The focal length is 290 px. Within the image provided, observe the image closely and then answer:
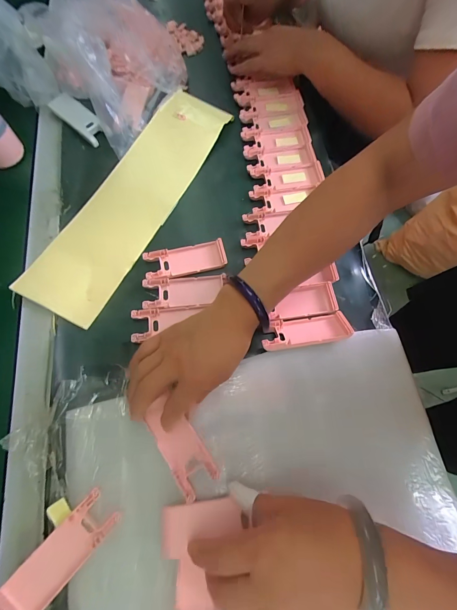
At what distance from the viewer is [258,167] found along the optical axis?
0.43m

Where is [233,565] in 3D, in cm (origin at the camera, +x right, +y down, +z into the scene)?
(0.4, 19.2, 21.1)

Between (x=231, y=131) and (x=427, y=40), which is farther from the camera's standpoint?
(x=231, y=131)

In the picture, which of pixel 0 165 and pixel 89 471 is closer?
pixel 89 471

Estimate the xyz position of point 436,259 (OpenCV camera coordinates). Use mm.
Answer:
(759, -165, 1042)

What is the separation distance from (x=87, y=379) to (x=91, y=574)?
0.565 ft

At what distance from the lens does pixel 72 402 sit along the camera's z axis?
307 millimetres

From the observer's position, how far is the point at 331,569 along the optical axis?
0.20 meters

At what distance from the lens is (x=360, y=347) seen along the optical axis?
33.8 cm

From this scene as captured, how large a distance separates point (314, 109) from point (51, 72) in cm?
42.7

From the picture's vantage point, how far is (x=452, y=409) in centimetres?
55.0

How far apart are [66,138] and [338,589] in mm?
606

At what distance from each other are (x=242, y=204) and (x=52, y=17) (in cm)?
32.4

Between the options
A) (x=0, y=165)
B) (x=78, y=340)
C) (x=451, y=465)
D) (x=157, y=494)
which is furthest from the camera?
(x=451, y=465)

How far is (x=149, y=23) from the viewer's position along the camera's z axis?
1.676ft

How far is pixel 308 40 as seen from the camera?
43.1 centimetres

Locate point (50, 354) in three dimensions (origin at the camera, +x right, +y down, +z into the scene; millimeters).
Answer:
(-206, 57, 331)

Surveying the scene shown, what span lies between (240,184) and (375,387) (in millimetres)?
333

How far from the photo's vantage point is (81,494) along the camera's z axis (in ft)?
0.89

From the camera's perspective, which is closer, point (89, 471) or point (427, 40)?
point (89, 471)

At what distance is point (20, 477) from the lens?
0.28m

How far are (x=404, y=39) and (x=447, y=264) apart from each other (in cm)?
86.1

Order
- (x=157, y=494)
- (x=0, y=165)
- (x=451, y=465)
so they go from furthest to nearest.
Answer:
(x=451, y=465), (x=0, y=165), (x=157, y=494)
